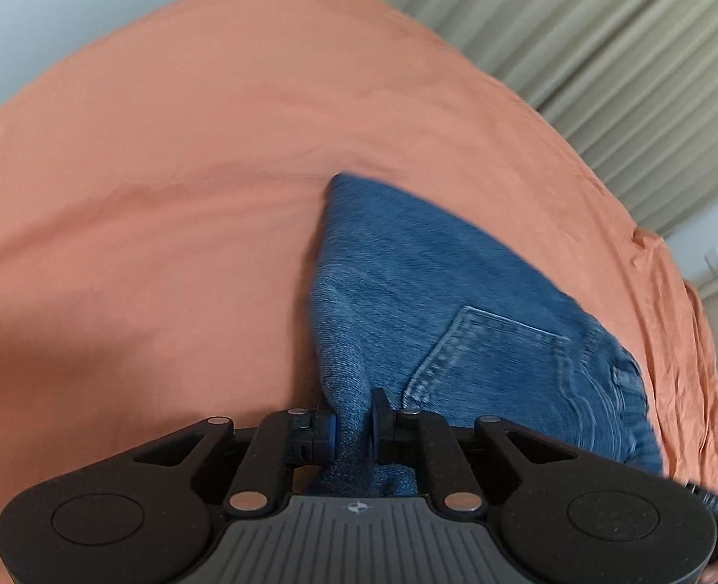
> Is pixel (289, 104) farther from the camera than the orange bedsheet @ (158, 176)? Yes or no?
yes
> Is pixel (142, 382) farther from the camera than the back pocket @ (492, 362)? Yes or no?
no
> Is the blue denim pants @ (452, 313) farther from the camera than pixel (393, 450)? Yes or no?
yes
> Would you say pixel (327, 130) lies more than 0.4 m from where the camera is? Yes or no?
no
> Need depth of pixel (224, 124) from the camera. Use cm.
20.2 cm
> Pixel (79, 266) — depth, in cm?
12.3 cm
